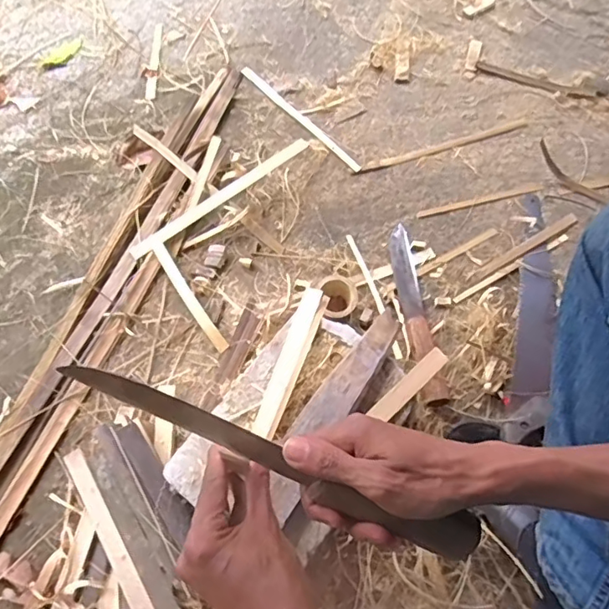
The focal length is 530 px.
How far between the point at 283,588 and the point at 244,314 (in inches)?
18.23

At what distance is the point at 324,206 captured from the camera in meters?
0.899

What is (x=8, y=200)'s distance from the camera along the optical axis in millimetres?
908

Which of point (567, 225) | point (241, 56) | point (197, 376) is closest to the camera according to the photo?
point (197, 376)

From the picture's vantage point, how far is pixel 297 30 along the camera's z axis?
3.568 ft

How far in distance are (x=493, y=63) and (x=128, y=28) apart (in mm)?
752

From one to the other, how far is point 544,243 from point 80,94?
89.3 centimetres

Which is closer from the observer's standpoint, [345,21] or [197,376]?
[197,376]

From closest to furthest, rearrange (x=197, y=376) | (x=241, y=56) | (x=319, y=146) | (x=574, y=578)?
(x=574, y=578)
(x=197, y=376)
(x=319, y=146)
(x=241, y=56)

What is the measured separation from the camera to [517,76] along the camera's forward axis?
3.327ft

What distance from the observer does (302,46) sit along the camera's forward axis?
1064mm

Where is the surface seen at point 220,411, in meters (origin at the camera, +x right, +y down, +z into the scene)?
(-0.104, 0.132, 0.648)

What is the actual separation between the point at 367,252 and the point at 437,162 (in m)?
0.228

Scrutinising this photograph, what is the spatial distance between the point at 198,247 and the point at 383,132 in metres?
0.403

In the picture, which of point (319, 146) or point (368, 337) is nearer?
point (368, 337)

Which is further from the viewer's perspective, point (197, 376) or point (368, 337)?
point (197, 376)

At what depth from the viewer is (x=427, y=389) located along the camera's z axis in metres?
0.709

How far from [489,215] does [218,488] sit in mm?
681

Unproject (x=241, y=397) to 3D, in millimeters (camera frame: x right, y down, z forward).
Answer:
(-79, 116, 655)

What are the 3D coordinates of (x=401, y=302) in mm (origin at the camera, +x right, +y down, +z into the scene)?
(148, -3, 805)

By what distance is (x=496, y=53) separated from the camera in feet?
3.394

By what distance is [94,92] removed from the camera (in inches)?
40.27

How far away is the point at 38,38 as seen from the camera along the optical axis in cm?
109.5
